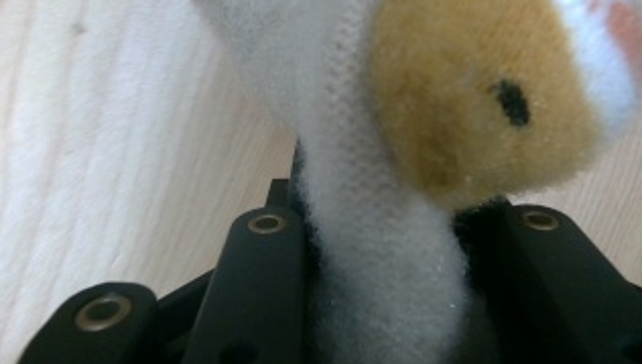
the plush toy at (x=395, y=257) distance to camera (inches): 2.9
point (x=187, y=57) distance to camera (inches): 5.9
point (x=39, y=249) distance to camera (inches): 5.8
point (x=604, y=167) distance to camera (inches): 6.1
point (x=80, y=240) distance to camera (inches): 5.9
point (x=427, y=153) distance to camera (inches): 2.7
